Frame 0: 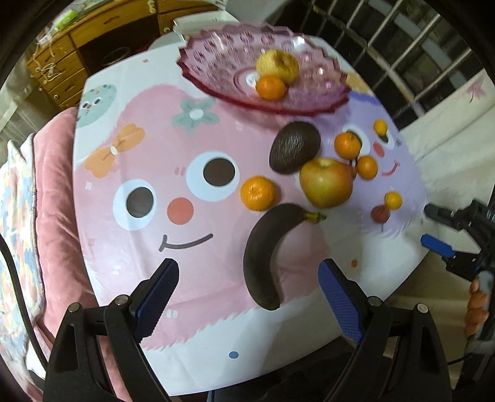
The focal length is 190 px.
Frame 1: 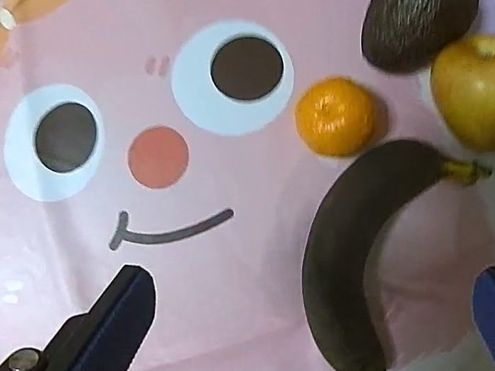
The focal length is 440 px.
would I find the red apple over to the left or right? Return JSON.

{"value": "right"}

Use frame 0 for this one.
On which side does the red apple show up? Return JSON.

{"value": "right"}

